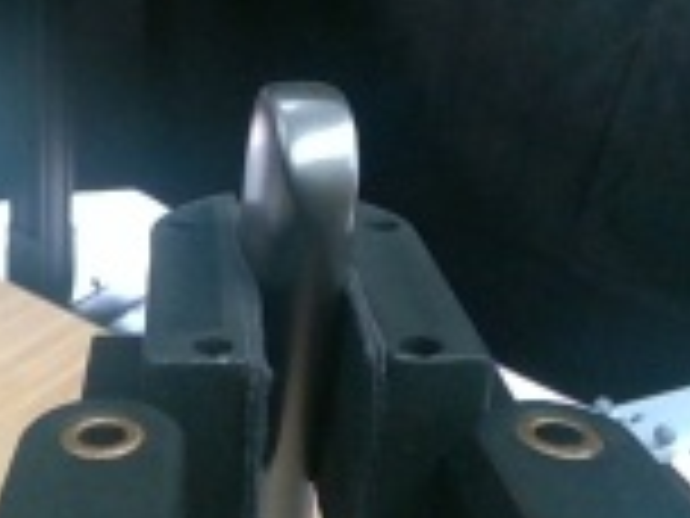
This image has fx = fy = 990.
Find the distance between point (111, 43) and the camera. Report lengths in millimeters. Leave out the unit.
1484
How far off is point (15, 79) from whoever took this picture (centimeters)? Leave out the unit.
142.3
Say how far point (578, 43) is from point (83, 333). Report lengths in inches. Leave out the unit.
31.3
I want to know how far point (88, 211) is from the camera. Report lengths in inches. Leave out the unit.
63.7
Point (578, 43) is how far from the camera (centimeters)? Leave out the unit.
119.0
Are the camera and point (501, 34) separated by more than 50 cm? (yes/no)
yes
